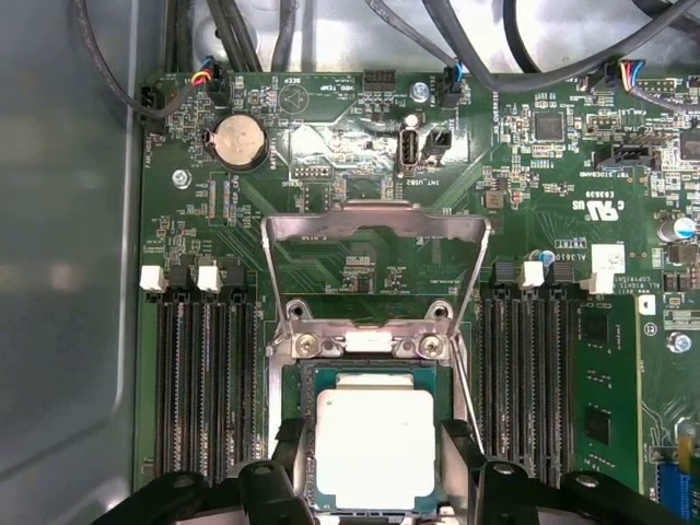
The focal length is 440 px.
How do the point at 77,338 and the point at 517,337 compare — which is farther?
the point at 517,337

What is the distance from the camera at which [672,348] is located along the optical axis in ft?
0.55

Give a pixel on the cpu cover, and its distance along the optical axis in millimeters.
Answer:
(377, 217), 111 millimeters

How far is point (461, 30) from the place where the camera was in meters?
0.14

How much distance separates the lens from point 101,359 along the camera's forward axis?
14.9 cm

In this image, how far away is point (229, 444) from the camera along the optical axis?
6.47 inches

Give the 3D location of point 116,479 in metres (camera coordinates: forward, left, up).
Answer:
(0.158, 0.085, -0.078)

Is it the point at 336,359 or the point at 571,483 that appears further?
the point at 336,359

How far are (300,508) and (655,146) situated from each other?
185mm

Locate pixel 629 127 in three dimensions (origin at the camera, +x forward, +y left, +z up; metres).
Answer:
(0.172, -0.113, 0.056)

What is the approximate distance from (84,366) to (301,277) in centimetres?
7.9

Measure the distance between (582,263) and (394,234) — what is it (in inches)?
2.94

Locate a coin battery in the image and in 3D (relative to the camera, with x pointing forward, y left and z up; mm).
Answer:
(238, 142), at (167, 42, 48)

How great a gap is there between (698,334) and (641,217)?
1.98 inches

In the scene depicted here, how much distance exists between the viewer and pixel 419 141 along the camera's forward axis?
173 millimetres

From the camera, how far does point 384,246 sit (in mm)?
170

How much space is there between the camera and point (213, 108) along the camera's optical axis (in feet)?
0.57

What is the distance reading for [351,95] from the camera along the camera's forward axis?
0.17 m

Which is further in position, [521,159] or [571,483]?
[521,159]
